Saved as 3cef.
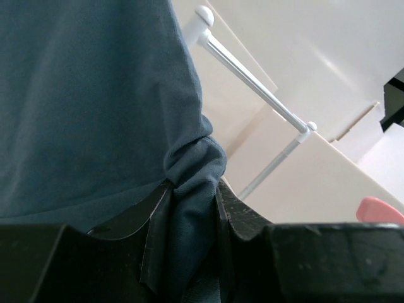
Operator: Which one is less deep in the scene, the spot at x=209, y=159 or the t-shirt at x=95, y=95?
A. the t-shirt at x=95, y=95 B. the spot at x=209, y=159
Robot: B
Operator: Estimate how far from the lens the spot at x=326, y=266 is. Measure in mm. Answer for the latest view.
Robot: 30 millimetres
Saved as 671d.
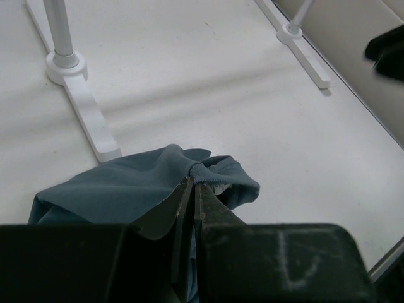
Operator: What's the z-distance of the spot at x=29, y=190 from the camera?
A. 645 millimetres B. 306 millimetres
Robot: B
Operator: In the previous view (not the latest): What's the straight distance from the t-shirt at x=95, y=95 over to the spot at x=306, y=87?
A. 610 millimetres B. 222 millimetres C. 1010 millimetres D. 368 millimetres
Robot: C
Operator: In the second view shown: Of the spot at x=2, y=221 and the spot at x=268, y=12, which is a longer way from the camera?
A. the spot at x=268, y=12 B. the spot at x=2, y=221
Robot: A
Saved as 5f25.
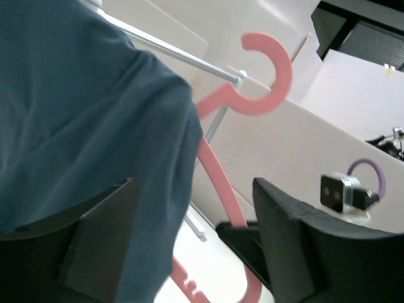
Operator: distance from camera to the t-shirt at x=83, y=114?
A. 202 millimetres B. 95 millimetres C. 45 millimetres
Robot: A
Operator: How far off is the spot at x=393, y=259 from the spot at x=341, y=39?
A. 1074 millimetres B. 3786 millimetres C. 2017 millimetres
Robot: B
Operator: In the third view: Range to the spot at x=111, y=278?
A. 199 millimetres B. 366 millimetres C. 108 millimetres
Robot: C
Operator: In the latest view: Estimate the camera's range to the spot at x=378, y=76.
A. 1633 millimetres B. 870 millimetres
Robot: A
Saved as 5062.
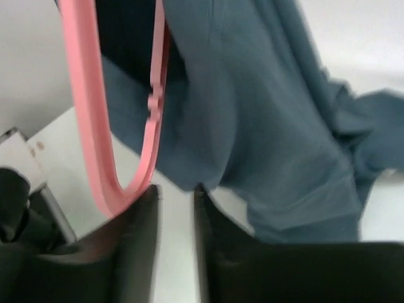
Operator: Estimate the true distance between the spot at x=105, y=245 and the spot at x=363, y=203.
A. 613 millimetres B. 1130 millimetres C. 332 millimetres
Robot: C
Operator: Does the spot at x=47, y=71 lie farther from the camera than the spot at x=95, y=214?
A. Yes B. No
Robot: A
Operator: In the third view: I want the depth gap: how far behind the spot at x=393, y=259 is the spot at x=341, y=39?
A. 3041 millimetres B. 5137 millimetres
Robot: A
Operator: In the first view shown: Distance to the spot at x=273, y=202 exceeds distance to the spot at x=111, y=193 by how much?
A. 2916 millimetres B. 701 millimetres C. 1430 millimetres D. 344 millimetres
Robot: B
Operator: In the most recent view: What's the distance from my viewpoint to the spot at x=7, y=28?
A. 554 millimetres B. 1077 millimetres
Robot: A
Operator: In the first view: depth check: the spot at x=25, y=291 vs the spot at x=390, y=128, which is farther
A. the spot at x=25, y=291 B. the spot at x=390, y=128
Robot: B
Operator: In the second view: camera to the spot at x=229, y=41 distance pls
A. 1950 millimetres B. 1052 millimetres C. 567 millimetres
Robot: C
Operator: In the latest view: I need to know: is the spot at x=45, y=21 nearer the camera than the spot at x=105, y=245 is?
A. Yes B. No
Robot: B
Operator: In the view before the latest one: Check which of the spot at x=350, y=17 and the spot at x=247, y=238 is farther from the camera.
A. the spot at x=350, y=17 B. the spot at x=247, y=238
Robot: A
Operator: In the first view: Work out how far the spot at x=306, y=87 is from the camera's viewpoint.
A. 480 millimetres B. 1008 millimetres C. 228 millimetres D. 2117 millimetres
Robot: B
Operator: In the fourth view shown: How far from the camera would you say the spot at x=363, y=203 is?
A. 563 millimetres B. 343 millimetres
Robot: B
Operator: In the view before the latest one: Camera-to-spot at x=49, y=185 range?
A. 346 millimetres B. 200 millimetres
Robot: B
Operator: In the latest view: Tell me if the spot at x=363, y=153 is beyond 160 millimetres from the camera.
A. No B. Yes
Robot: B
